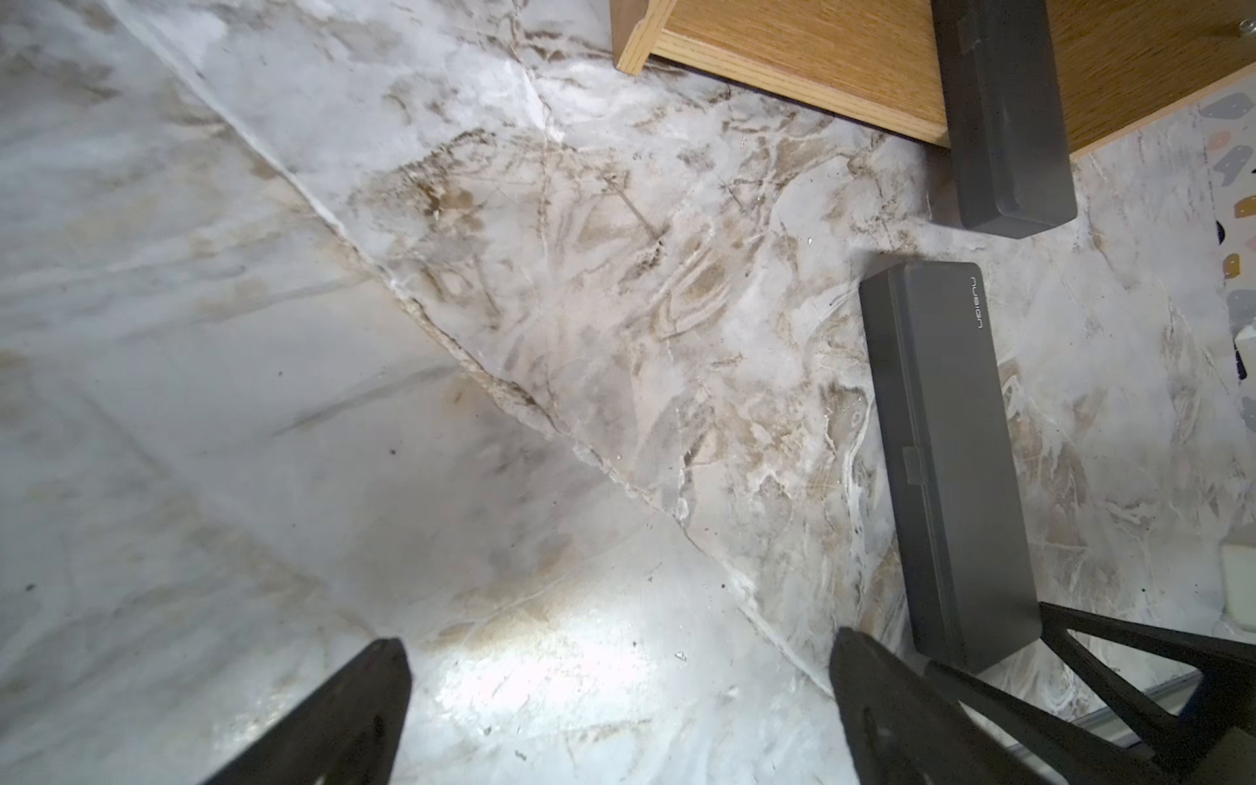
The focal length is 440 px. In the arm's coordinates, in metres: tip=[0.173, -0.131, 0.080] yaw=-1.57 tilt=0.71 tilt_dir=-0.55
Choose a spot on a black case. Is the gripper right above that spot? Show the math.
Black case: at (926, 314)
Where the gripper would land: (537, 578)
Gap right in the picture ≈ 0.190 m
Gap up in the picture ≈ 0.109 m
Picture right, in the arm's axes = (cos(yaw), sin(yaw)) = (cos(-1.57), sin(-1.57)) = (0.001, -1.000)
Picture up, in the arm's axes = (-sin(yaw), cos(yaw)) = (1.000, 0.001)
Move = gap right × picture right + gap up × picture up = 0.190 × (0.001, -1.000) + 0.109 × (1.000, 0.001) = (0.109, -0.190) m
Goal = tip + move = (0.173, -0.131) + (0.109, -0.190) = (0.282, -0.321) m
Distance to move = √(0.109² + (-0.190)²) = 0.219 m
Lined up (within 0.02 m)? 0.219 ≥ 0.02, so no
